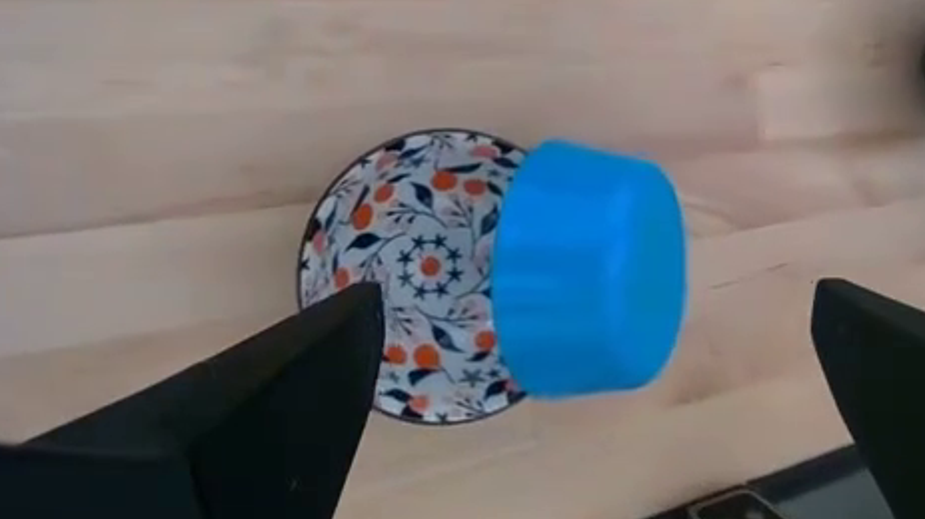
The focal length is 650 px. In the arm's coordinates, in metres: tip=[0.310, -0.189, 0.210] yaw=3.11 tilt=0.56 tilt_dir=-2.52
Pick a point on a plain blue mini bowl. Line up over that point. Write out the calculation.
Plain blue mini bowl: at (588, 248)
Spot straight below the gripper: (373, 236)
Gap right in the picture ≈ 0.062 m
Gap up in the picture ≈ -0.001 m
Picture right, in the arm's axes = (cos(yaw), sin(yaw)) = (cos(3.11), sin(3.11)) = (-1.000, 0.032)
Picture up, in the arm's axes = (-sin(yaw), cos(yaw)) = (-0.032, -1.000)
Move = gap right × picture right + gap up × picture up = 0.062 × (-1.000, 0.032) + (-0.001) × (-0.032, -1.000) = (-0.062, 0.003) m
Goal = tip + move = (0.310, -0.189) + (-0.062, 0.003) = (0.248, -0.186) m
Distance to move = √((-0.062)² + 0.003²) = 0.062 m
Lined up already (within 0.02 m)? 0.062 ≥ 0.02, so no
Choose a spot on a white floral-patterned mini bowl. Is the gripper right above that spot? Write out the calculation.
White floral-patterned mini bowl: at (402, 228)
Spot straight below the gripper: (373, 236)
Gap right in the picture ≈ 0.014 m
Gap up in the picture ≈ 0.002 m
Picture right, in the arm's axes = (cos(yaw), sin(yaw)) = (cos(3.11), sin(3.11)) = (-1.000, 0.032)
Picture up, in the arm's axes = (-sin(yaw), cos(yaw)) = (-0.032, -1.000)
Move = gap right × picture right + gap up × picture up = 0.014 × (-1.000, 0.032) + 0.002 × (-0.032, -1.000) = (-0.014, -0.002) m
Goal = tip + move = (0.310, -0.189) + (-0.014, -0.002) = (0.296, -0.191) m
Distance to move = √((-0.014)² + (-0.002)²) = 0.014 m
Lined up (within 0.02 m)? 0.014 < 0.02, so yes
